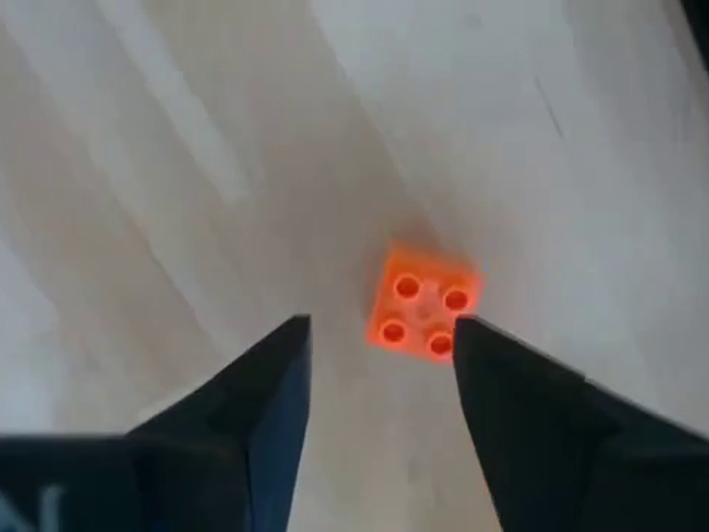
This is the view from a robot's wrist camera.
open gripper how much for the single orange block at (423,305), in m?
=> Roughly 0.030 m.
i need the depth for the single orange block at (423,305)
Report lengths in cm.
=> Roughly 16.4 cm.
